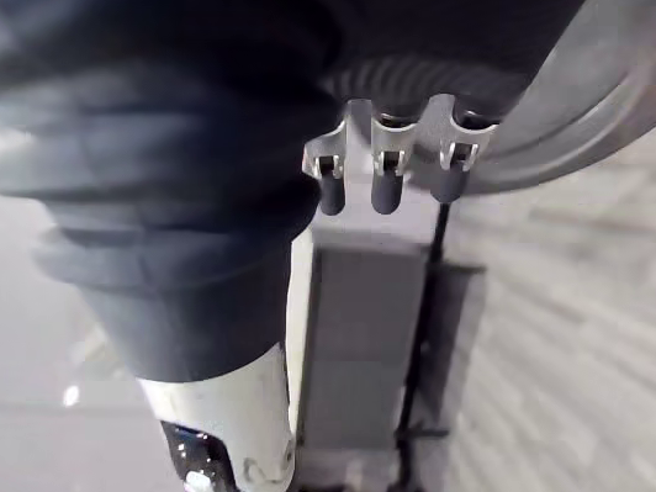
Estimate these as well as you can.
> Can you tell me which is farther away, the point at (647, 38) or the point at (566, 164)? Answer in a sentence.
Of the point at (647, 38) and the point at (566, 164), the more remote from the camera is the point at (566, 164).
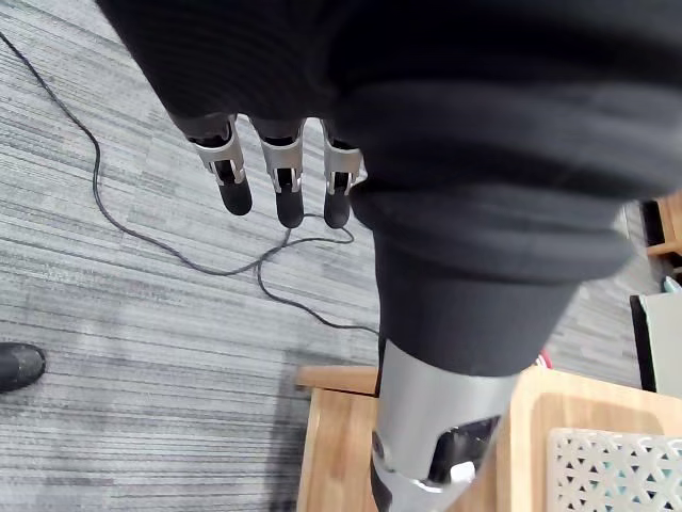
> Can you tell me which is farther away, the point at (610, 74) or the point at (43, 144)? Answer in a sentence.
Of the point at (610, 74) and the point at (43, 144), the more remote from the camera is the point at (43, 144).
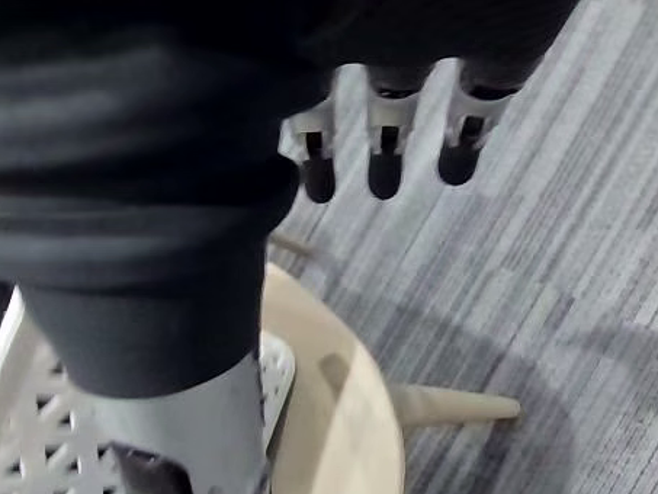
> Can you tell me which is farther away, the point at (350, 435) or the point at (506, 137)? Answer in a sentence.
Of the point at (350, 435) and the point at (506, 137), the more remote from the camera is the point at (506, 137).
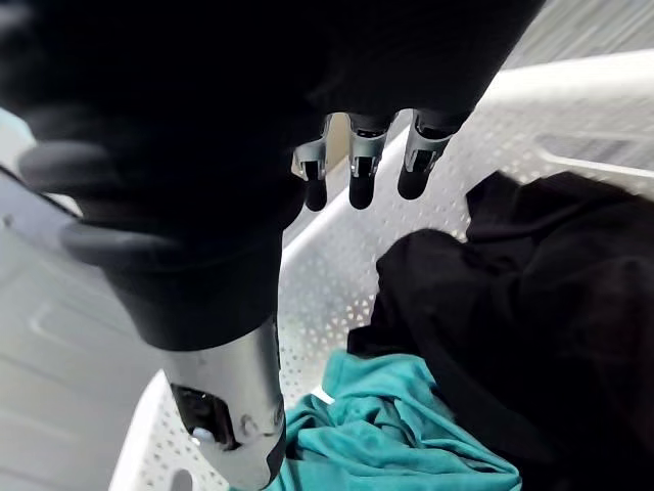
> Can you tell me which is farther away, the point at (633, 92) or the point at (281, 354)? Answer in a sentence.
Of the point at (633, 92) and the point at (281, 354), the more remote from the camera is the point at (281, 354).
